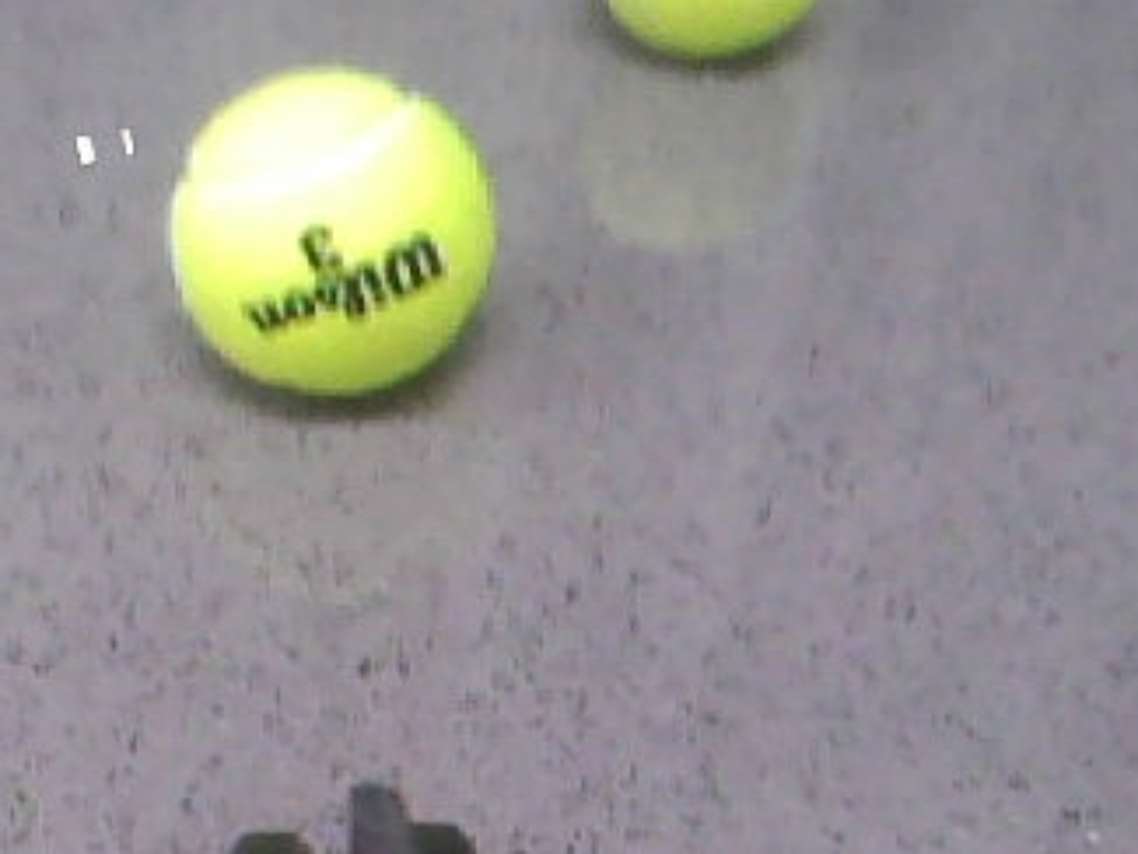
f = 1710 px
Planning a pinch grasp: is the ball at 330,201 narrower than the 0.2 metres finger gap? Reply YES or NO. YES
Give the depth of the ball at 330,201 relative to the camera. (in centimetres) 33.5 centimetres.
